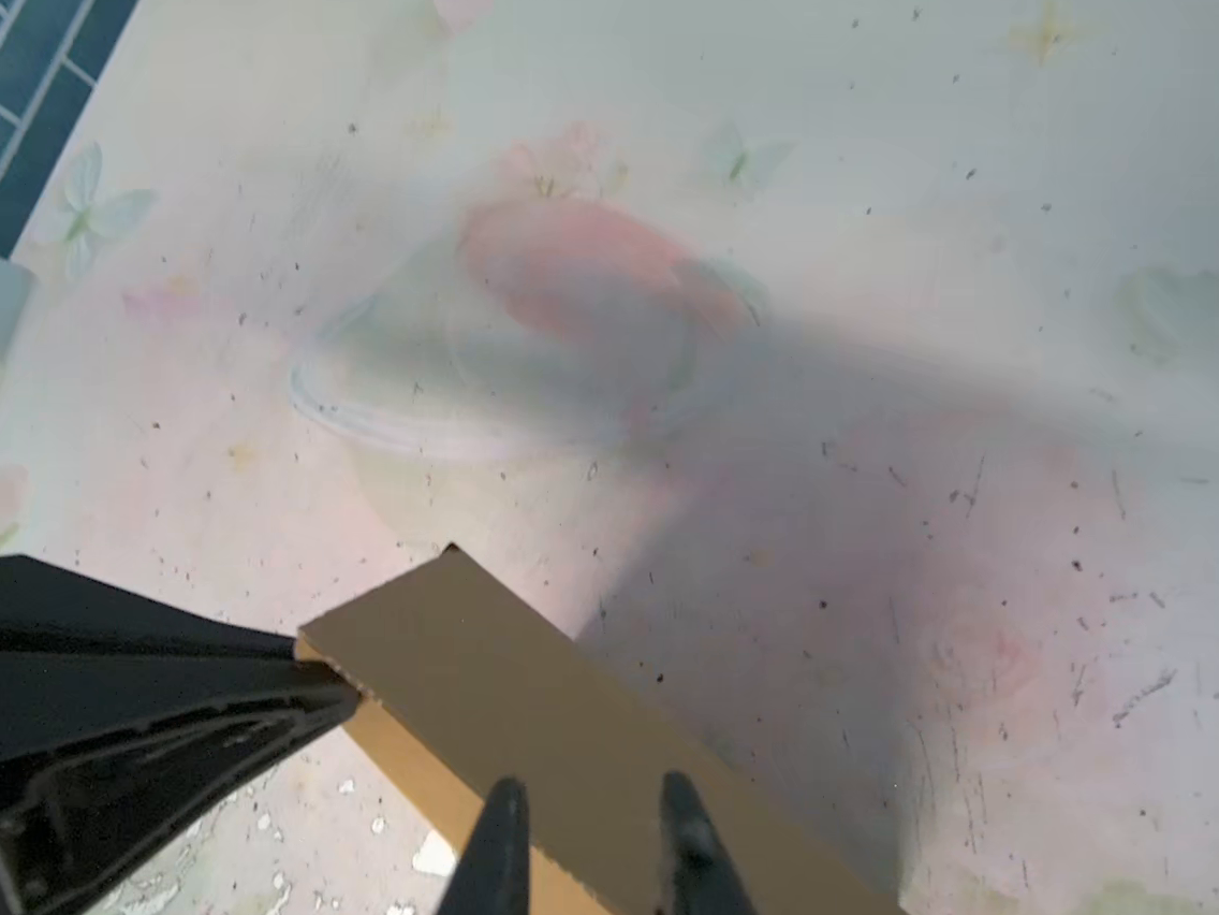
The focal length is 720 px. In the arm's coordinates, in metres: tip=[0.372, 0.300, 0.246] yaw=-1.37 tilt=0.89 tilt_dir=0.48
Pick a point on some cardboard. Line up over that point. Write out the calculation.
Cardboard: pixel (487, 702)
Going straight down, the gripper lands at: (754, 738)
Error right in the image: about -0.046 m
Error up in the image: about 0.011 m
Image right, in the arm's axes = (cos(yaw), sin(yaw)) = (cos(-1.37), sin(-1.37)) = (0.199, -0.980)
Image up, in the arm's axes = (-sin(yaw), cos(yaw)) = (0.980, 0.199)
Move = error right * image right + error up * image up = -0.046 * (0.199, -0.980) + 0.011 * (0.980, 0.199) = (0.002, 0.047) m
Goal = tip + move = (0.372, 0.300) + (0.002, 0.047) = (0.374, 0.347) m
Length of the move = sqrt(0.002^2 + 0.047^2) = 0.047 m
Lined up to begin with (within 0.02 m)? 0.047 >= 0.02, so no
